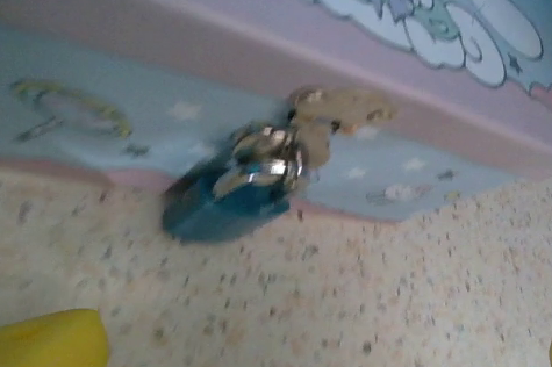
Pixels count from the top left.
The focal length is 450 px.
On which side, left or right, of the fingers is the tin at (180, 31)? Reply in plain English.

The side of the gripper that the tin at (180, 31) is on is the left.

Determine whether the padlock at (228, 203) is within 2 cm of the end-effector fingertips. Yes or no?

no

